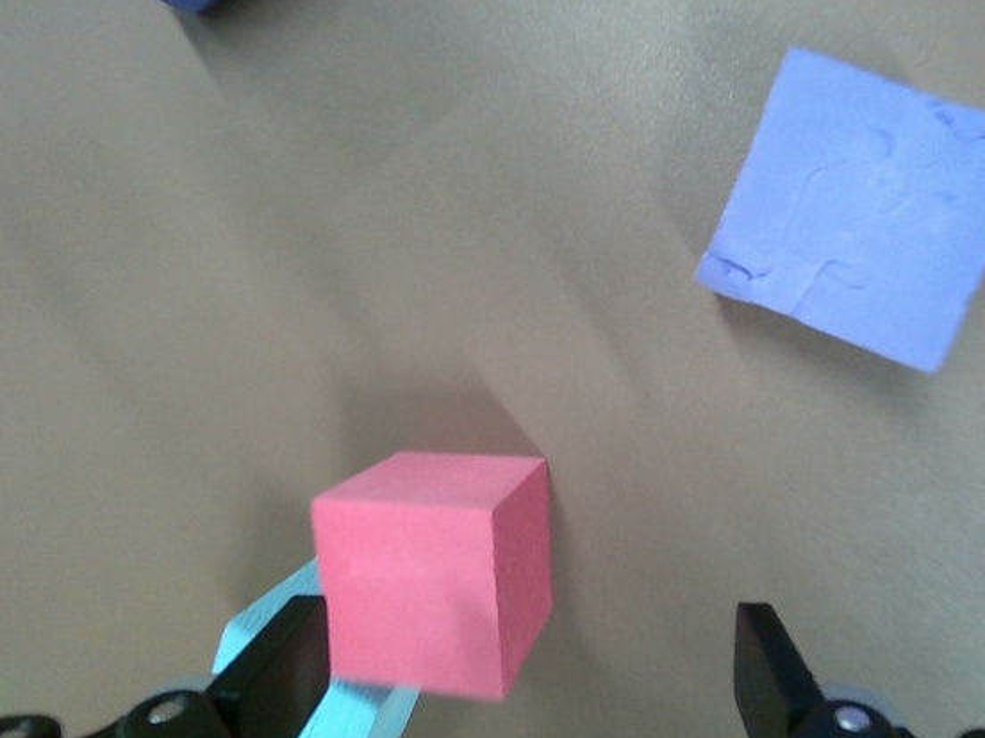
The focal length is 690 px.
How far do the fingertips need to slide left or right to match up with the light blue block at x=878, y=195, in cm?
8.1 cm right.

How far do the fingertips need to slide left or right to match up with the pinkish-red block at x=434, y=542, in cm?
3.2 cm left.

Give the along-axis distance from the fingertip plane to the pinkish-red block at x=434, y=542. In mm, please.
~40 mm.

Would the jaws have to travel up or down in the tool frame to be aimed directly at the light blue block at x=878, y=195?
Up.

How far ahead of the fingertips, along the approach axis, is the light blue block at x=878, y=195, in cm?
~0.6 cm.

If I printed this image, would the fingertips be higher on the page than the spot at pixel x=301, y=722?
Yes.

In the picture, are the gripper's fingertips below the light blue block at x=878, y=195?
Yes.

